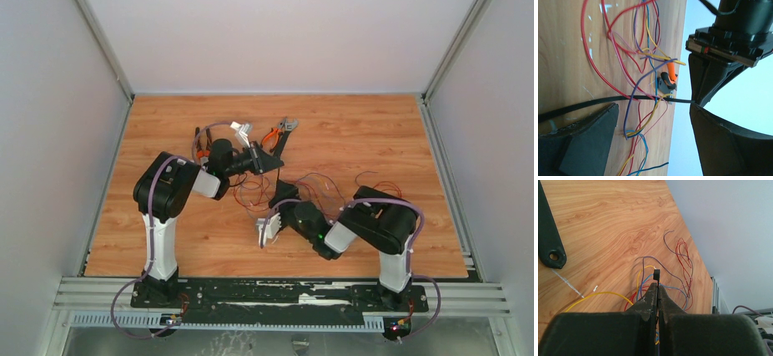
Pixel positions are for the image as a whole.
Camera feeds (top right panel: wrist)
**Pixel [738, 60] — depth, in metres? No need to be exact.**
0.14 m.

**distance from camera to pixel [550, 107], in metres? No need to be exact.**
0.09 m.

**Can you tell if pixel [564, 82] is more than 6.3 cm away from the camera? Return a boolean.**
True

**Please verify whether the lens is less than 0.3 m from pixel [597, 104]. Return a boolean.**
True

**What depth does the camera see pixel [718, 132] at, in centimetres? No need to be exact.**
8 cm.

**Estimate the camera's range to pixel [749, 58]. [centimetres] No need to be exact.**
13 cm.

